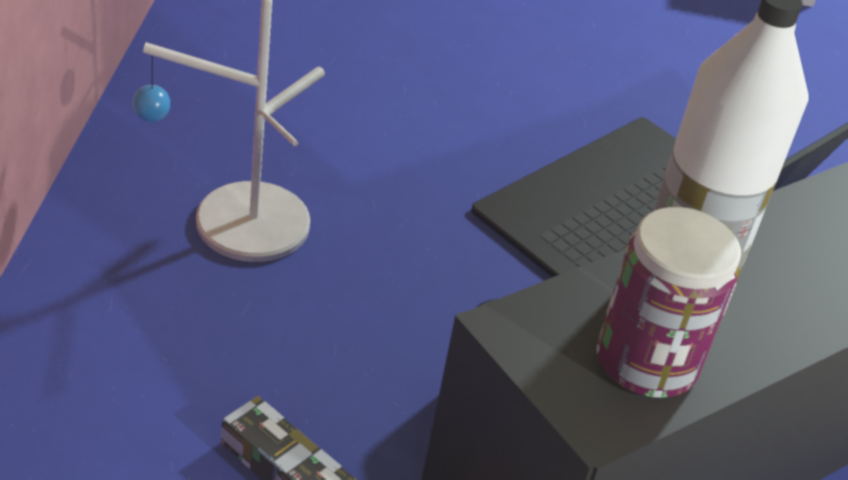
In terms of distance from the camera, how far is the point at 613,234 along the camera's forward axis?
64.11 inches

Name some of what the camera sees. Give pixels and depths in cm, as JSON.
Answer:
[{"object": "ball", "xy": [151, 103], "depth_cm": 145.4}, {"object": "bottle", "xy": [739, 125], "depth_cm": 105.4}]

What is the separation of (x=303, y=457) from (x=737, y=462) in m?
0.40

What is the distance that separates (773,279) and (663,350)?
0.23 meters

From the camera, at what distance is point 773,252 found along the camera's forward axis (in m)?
1.29

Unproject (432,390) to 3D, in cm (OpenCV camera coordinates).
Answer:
(0.9, 15.7, 142.4)

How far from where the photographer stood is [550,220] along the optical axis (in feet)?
5.36

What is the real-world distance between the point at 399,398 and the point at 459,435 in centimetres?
18.6

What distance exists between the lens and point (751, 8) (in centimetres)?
208.5

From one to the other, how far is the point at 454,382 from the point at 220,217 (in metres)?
0.46

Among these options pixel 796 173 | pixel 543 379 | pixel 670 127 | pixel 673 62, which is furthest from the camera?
pixel 673 62

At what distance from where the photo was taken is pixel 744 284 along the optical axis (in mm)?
1254

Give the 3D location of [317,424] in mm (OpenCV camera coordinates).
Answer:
(-107, 185, 1370)

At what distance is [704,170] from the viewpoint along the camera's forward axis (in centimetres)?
109.3

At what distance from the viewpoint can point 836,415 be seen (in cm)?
130.6

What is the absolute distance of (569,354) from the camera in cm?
115.8

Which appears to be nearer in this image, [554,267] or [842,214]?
[842,214]

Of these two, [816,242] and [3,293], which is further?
[3,293]
